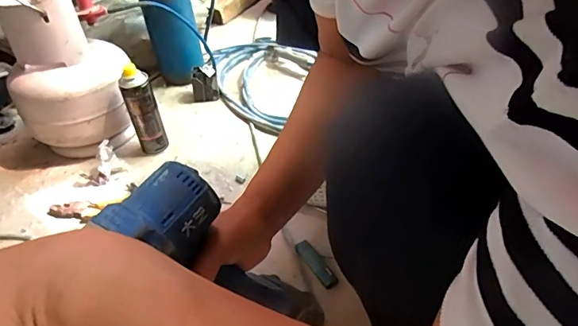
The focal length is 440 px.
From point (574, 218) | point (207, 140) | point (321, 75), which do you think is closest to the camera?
point (574, 218)

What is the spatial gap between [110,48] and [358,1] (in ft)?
2.085

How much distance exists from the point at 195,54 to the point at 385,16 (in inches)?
31.89

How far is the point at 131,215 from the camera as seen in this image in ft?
0.964

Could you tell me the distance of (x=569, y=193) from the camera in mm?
129

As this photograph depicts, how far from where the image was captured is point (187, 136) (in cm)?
85.9

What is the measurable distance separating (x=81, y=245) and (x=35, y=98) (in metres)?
0.634

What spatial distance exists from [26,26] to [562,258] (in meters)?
0.797

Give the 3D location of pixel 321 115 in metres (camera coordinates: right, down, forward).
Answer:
(0.032, -0.046, 0.433)

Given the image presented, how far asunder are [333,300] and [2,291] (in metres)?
0.457

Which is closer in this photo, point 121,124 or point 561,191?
point 561,191

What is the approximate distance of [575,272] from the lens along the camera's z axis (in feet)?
0.410

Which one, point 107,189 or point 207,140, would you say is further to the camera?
point 207,140

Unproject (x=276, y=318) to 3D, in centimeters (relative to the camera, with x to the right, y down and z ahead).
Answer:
(-0.6, 7.5, 21.4)

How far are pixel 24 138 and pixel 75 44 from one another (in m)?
0.295

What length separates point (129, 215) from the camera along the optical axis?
29.4 centimetres

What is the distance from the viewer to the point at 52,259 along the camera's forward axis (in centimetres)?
21.2

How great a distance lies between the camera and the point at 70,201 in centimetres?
75.4

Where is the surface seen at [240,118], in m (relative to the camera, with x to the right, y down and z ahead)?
(-0.098, -0.090, 0.901)

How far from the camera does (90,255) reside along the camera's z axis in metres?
0.212

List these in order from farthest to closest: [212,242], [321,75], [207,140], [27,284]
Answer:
[207,140] → [321,75] → [212,242] → [27,284]

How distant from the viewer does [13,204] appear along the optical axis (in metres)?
0.746

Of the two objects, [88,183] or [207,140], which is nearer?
[88,183]
